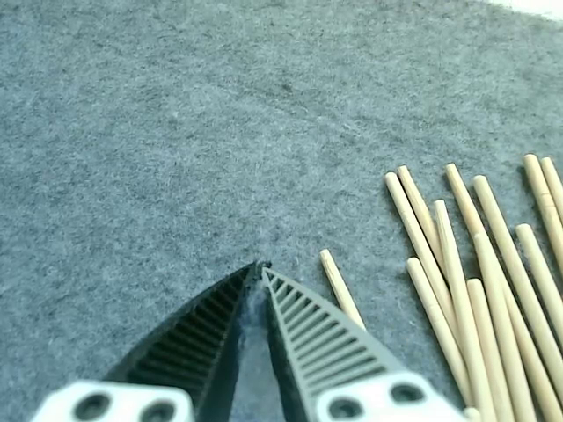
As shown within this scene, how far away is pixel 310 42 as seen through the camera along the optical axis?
0.222 meters

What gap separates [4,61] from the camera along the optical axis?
0.238 metres

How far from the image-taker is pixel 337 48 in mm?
218

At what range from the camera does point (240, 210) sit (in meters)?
0.183

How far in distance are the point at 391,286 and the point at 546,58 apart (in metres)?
0.148

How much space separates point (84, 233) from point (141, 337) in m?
0.058

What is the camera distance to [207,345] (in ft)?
0.311

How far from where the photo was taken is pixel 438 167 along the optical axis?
183 mm

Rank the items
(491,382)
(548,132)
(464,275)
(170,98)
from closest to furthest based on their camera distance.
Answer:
1. (491,382)
2. (464,275)
3. (548,132)
4. (170,98)

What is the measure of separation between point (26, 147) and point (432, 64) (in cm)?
21.7

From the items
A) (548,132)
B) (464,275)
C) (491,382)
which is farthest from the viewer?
(548,132)

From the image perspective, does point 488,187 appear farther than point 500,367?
Yes

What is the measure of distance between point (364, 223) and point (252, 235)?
0.164 feet

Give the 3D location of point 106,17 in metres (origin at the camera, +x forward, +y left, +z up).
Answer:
(0.246, 0.108, 0.120)

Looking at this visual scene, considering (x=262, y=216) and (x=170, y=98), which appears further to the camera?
(x=170, y=98)

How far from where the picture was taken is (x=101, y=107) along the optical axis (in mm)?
216

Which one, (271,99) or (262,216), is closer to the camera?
(262,216)

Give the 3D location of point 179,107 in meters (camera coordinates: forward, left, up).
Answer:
(0.211, 0.054, 0.055)

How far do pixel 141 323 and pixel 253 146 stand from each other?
96 mm

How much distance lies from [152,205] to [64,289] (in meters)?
0.052

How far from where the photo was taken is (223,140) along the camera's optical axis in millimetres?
200

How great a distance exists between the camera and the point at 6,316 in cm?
17.2

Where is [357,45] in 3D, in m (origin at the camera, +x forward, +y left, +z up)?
(0.218, -0.042, 0.091)
